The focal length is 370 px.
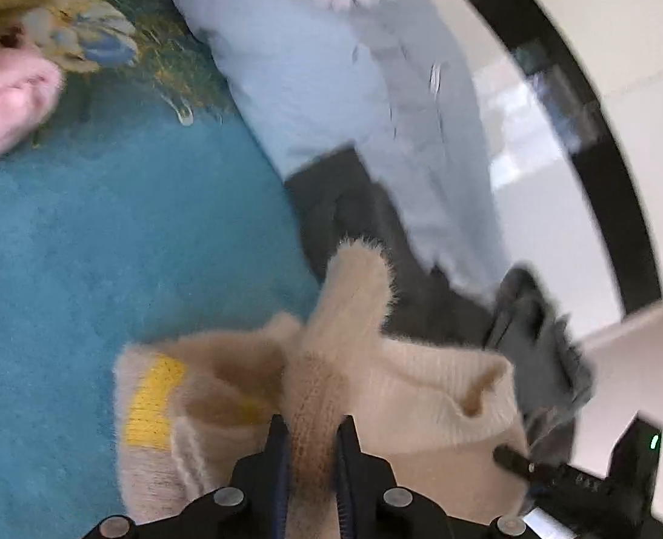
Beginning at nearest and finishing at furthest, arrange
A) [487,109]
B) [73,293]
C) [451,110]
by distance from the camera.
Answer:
[73,293], [451,110], [487,109]

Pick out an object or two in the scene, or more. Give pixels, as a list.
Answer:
- fuzzy cream sweater [422,385]

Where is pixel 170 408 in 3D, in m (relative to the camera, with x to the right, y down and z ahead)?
(-0.074, 0.062, 0.150)

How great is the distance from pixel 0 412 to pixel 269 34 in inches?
17.32

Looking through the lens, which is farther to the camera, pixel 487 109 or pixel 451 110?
pixel 487 109

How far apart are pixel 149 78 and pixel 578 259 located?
5.749ft

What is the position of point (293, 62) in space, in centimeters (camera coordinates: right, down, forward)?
(-3.9, -24.3, 38.4)

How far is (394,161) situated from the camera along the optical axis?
503 millimetres

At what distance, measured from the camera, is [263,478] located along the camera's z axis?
7.9 cm

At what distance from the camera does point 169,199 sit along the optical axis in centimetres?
28.9

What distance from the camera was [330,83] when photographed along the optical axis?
0.40 m

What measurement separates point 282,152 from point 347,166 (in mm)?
73

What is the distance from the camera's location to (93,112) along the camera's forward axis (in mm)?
259

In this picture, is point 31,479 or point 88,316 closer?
point 31,479

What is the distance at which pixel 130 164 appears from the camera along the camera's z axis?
0.27 metres

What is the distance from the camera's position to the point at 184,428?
0.14 m

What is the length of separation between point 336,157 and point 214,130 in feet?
0.45

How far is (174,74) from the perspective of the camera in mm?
368
